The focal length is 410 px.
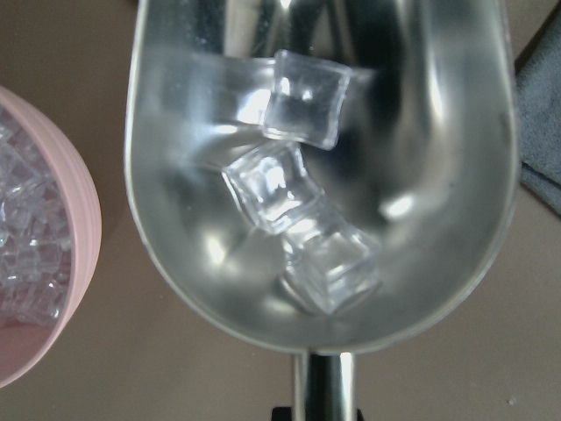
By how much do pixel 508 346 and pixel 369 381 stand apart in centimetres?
11.9

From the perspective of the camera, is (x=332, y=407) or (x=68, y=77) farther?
(x=68, y=77)

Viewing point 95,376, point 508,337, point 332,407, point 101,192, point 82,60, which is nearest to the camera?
point 332,407

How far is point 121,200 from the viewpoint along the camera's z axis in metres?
0.310

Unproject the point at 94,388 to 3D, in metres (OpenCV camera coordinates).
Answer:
(-0.167, 0.161, 0.361)

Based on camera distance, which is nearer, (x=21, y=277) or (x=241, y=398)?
(x=21, y=277)

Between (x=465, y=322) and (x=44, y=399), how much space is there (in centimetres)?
37.7

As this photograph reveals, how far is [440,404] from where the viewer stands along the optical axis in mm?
353

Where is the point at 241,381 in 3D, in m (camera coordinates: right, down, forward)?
(-0.035, 0.150, 0.353)

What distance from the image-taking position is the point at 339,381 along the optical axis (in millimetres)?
119

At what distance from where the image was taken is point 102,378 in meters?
0.358

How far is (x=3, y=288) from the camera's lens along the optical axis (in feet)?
0.925

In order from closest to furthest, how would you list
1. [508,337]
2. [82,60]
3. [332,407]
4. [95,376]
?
[332,407]
[82,60]
[508,337]
[95,376]

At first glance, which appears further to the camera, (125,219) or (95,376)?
(95,376)

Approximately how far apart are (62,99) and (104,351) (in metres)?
0.210

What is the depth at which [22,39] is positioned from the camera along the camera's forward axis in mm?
281

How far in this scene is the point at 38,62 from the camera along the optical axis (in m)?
0.285

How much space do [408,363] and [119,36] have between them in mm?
338

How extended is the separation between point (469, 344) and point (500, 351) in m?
0.027

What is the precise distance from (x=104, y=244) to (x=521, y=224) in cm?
32.2

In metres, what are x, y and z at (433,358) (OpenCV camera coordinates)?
(0.128, 0.125, 0.341)

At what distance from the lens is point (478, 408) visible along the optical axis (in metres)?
0.353

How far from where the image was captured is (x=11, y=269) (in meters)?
0.283
